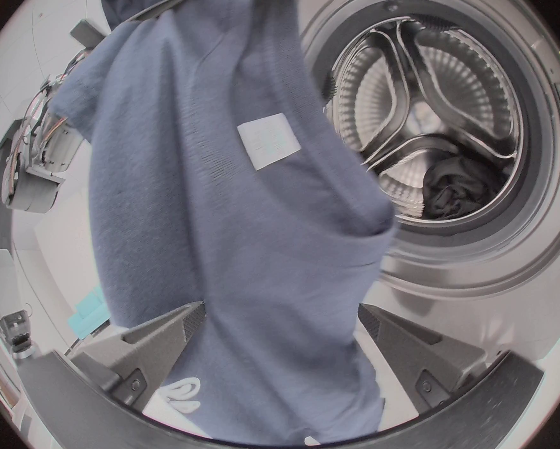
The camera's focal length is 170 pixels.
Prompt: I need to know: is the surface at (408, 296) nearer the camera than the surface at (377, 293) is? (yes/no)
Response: yes

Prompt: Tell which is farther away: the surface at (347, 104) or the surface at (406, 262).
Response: the surface at (347, 104)

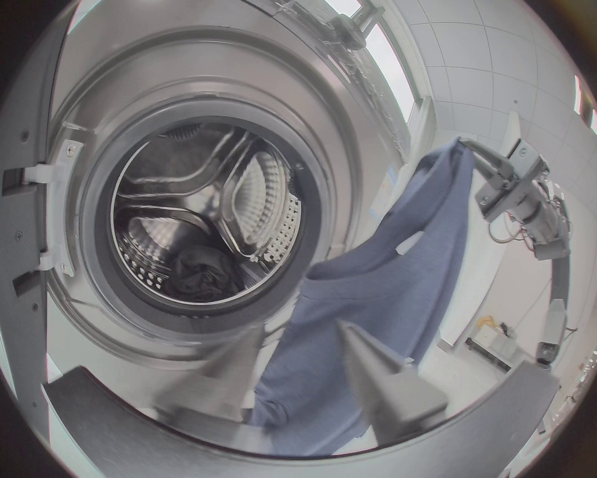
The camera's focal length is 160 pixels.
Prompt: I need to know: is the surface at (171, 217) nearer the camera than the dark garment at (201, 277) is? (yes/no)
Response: no

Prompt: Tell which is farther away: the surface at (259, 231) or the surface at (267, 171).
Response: the surface at (259, 231)

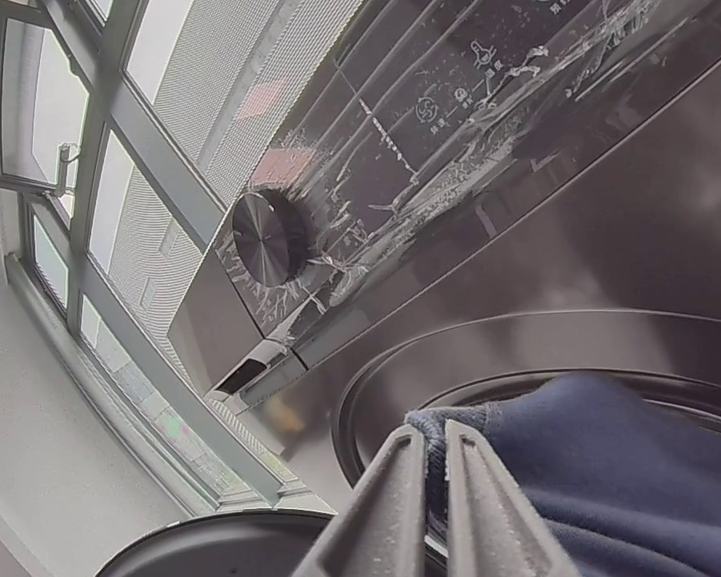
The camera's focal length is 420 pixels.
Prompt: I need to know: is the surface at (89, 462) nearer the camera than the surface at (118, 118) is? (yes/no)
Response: no

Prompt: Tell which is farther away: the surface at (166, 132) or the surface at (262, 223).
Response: the surface at (166, 132)

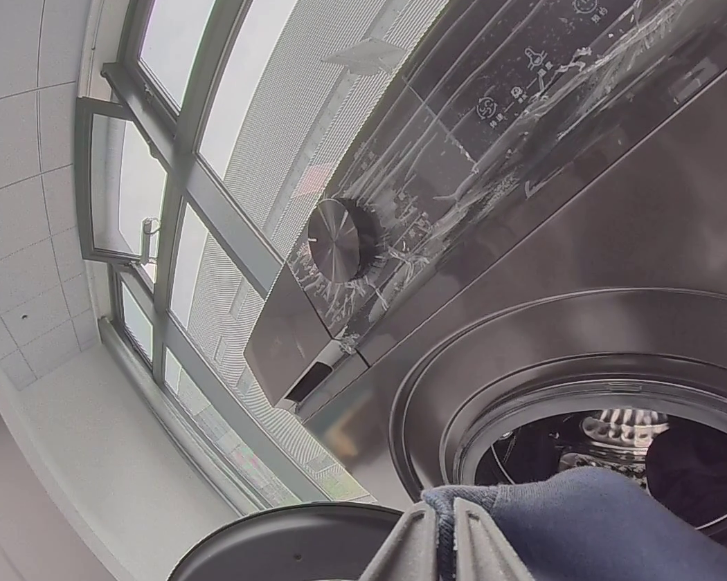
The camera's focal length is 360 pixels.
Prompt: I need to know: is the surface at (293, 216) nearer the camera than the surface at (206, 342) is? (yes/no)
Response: yes

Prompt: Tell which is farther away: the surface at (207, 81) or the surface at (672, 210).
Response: the surface at (207, 81)

